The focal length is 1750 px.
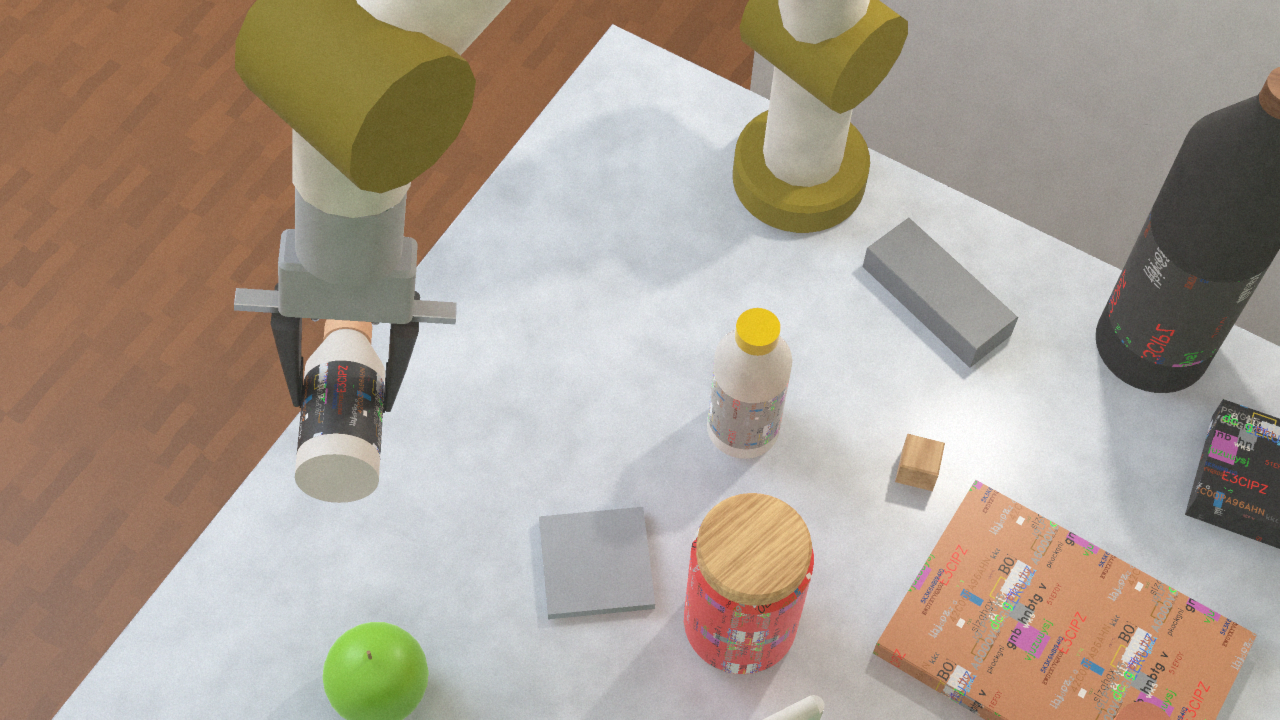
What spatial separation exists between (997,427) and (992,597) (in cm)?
14.6

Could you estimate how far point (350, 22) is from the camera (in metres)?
0.84

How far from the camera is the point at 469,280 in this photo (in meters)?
1.36

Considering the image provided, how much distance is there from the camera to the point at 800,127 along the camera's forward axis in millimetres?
1302

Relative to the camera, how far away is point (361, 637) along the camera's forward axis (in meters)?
1.15

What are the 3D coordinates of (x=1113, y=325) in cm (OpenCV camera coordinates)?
(35.1, -2.6, 129.8)

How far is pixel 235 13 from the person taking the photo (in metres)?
2.30

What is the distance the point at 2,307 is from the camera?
207.0 centimetres

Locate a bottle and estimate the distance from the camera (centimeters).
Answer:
(341, 416), 103.8 centimeters

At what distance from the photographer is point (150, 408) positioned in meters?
2.01

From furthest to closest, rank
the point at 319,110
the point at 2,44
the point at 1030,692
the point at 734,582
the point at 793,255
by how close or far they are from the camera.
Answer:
the point at 2,44 > the point at 793,255 > the point at 1030,692 > the point at 734,582 > the point at 319,110

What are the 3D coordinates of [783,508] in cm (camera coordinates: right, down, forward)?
(9.1, 9.5, 111.6)

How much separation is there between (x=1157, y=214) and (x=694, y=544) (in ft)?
1.28

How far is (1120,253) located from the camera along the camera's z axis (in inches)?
73.90

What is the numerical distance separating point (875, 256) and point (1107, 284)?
18.7cm

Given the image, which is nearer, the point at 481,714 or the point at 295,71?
the point at 295,71

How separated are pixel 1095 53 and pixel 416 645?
0.91 m

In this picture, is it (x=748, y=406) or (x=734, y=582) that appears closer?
(x=734, y=582)
